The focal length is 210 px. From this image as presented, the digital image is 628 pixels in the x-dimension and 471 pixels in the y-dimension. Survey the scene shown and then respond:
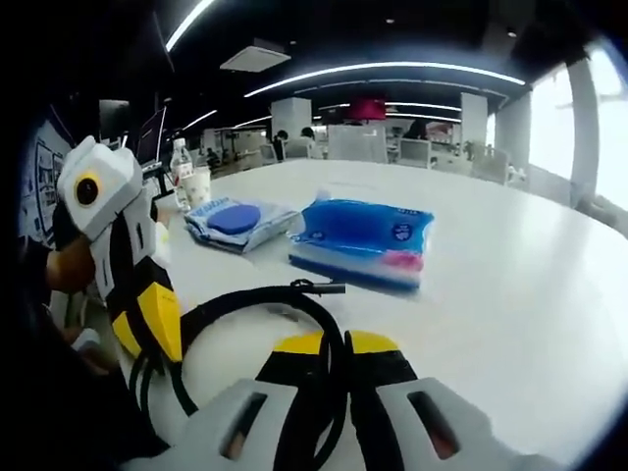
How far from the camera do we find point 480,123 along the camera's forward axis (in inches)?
149.66

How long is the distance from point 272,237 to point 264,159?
3.927 meters

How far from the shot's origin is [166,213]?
1.390 feet

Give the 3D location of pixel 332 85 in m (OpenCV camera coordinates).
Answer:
(-0.052, -3.742, 4.095)

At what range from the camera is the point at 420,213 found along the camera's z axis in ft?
0.591

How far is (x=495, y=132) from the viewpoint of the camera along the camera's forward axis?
145.16 inches

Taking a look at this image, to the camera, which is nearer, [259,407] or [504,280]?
[259,407]

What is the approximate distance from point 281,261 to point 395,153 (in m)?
2.727

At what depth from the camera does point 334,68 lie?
10.229 feet

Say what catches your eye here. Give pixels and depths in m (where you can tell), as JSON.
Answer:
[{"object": "black cable", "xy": [245, 299]}, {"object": "blue tissue pack", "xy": [363, 234], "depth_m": 0.196}]

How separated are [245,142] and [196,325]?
5.593 m

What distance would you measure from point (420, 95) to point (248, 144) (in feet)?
14.837

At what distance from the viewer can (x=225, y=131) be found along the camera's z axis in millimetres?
4345

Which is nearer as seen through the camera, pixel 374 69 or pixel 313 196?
pixel 313 196

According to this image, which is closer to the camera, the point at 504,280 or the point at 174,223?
the point at 504,280

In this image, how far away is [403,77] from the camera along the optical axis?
3.444m

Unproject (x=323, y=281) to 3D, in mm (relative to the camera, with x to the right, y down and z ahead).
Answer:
(-10, 39, 191)

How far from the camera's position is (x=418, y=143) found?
2.382 metres
